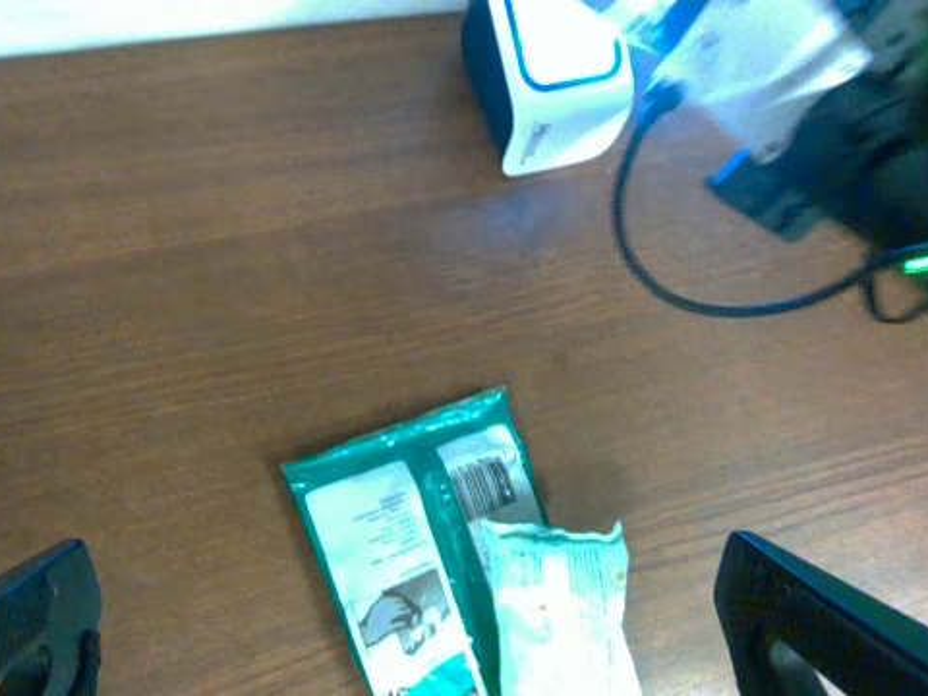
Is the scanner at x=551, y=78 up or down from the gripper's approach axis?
Move the gripper up.
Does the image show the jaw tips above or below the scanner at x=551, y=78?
In the image, the jaw tips are below the scanner at x=551, y=78.
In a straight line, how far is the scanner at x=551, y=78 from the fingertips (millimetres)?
Looks like 367 millimetres.
